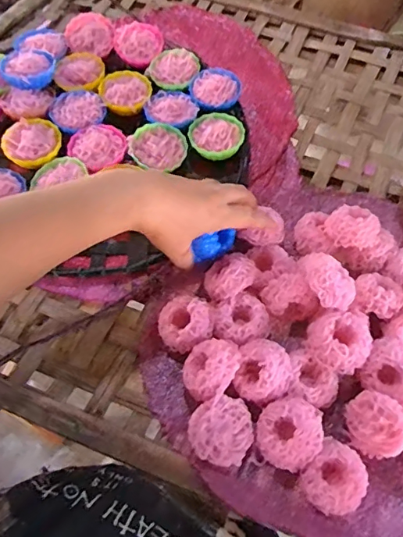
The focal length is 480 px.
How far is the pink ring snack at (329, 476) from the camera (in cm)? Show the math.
Opposite edges: (356, 451), (316, 508)
True size ≈ 5.5 cm
Size in pixels = sqrt((356 - 316)^2 + (508 - 451)^2) = 70 px
Distance = focal length * true size / size in pixels = 480 * 5.5 / 70 = 37.7 cm
